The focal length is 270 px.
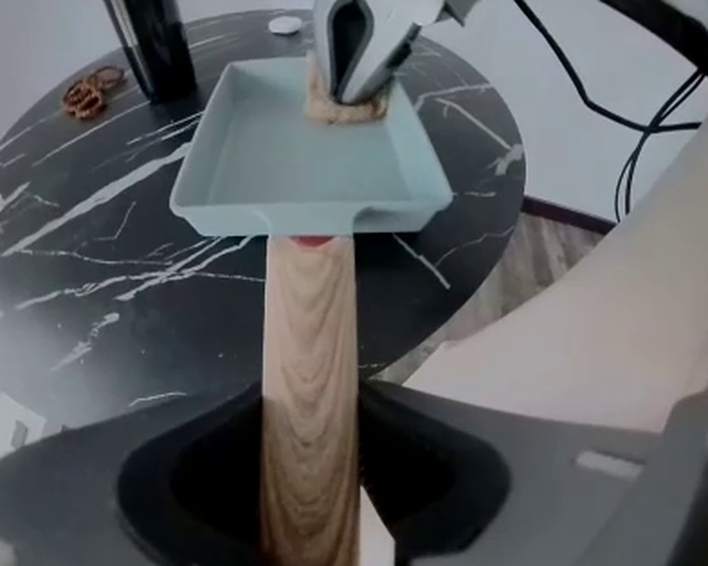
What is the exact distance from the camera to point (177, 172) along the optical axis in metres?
0.182

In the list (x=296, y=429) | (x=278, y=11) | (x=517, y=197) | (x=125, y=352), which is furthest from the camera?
(x=278, y=11)

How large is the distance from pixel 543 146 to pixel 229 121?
3.877 feet

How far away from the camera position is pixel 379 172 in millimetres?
197

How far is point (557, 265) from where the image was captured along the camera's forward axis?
1.132 m

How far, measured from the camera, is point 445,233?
184 mm

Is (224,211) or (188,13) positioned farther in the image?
(188,13)

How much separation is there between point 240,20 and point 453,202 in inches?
23.23

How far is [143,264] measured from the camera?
0.147m

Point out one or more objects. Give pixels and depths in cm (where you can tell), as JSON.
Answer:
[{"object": "pan", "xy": [298, 157], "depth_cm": 19.5}, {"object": "handle", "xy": [310, 381], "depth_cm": 9.2}, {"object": "black bottle", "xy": [141, 0]}]

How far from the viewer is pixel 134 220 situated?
6.25 inches

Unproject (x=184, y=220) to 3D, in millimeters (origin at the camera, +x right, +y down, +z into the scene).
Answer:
(-118, -42, 164)

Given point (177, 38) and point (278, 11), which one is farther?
point (278, 11)

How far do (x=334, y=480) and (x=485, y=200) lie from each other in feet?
0.675

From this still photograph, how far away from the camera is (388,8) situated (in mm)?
131

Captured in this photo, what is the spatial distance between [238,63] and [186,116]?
0.079 meters

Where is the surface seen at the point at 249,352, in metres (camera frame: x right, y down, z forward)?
(-0.054, 0.038, 0.137)

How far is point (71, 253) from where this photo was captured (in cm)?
14.0
